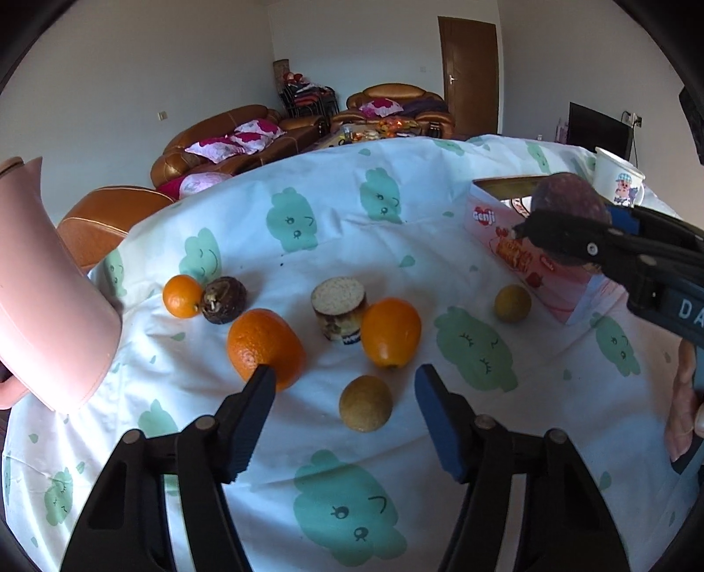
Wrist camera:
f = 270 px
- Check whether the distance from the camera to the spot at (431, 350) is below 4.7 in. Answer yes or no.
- No
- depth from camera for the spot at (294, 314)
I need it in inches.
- Approximately 7.4 in
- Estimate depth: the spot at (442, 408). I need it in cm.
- Approximately 7.6 cm
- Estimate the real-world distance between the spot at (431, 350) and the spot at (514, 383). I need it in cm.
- Approximately 5.6 cm
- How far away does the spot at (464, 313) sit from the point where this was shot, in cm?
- Approximately 16.9 cm
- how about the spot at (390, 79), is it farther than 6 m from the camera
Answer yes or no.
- No
